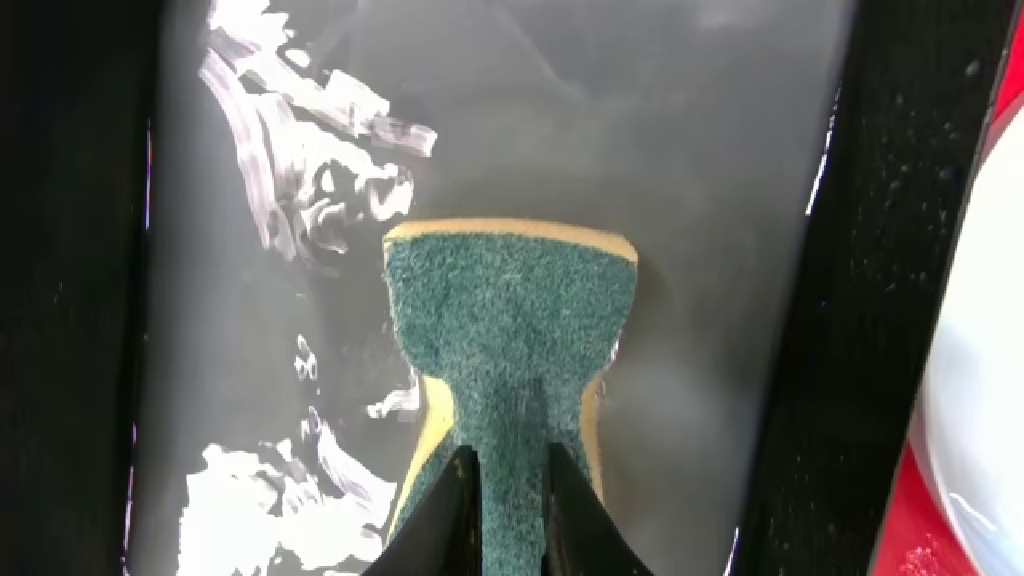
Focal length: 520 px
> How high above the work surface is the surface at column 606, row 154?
0 in
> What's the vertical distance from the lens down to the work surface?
5 in
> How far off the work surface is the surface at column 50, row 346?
1 in
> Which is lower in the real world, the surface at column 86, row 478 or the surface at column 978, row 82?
The surface at column 86, row 478
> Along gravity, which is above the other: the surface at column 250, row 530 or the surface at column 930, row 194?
The surface at column 930, row 194
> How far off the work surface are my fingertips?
2 in
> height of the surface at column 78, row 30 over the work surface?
1 in
